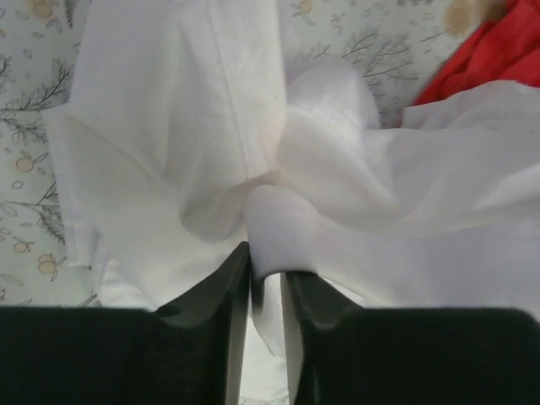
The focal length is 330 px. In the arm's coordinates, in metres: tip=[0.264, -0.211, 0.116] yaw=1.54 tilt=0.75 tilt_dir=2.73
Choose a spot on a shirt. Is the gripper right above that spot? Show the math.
Shirt: at (186, 110)
Spot straight below the gripper: (219, 205)
Error right in the image ≈ -0.031 m
Error up in the image ≈ 0.060 m
Image right, in the arm's axes = (cos(yaw), sin(yaw)) = (cos(1.54), sin(1.54)) = (0.031, 1.000)
Image up, in the arm's axes = (-sin(yaw), cos(yaw)) = (-1.000, 0.031)
Move = error right × image right + error up × image up = -0.031 × (0.031, 1.000) + 0.060 × (-1.000, 0.031) = (-0.061, -0.029) m
Target = tip + move = (0.264, -0.211) + (-0.061, -0.029) = (0.203, -0.240) m
Length of the move = √((-0.061)² + (-0.029)²) = 0.068 m
Lined up (within 0.02 m)? 0.068 ≥ 0.02, so no
